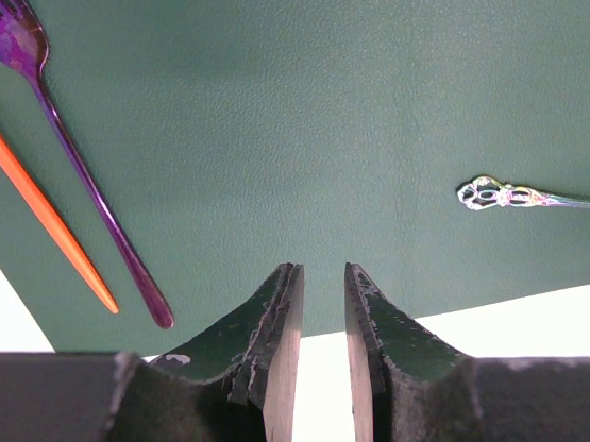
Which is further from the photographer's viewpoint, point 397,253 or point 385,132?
point 397,253

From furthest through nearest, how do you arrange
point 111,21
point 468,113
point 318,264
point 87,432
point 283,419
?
1. point 318,264
2. point 468,113
3. point 111,21
4. point 283,419
5. point 87,432

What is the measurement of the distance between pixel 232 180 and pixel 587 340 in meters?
0.248

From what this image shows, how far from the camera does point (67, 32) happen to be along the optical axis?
0.160m

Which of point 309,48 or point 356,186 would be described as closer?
point 309,48

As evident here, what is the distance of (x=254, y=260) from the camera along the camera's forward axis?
8.62 inches

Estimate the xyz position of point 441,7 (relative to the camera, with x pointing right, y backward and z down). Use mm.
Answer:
(54, -165, -78)

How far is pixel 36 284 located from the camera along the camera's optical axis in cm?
21.7

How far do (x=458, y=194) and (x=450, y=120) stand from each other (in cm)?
3.7

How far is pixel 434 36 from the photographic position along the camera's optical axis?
0.170m

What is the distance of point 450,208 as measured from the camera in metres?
0.212

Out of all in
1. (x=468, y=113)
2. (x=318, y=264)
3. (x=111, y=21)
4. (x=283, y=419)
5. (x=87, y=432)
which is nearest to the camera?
(x=87, y=432)

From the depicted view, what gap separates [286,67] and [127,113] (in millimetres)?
62

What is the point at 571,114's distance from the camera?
0.626ft

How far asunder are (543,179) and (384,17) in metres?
0.109

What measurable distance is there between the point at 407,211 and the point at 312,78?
77mm

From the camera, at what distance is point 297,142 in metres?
0.189

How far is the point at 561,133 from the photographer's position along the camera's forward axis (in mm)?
196

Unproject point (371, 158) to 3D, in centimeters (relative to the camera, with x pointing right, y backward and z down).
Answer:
(3.3, -19.5, -2.7)

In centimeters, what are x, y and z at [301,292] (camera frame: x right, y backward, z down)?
(0.2, -12.9, 2.0)

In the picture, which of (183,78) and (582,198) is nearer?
(183,78)

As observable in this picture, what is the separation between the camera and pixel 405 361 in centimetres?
7.0

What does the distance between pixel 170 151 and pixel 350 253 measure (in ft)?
0.309
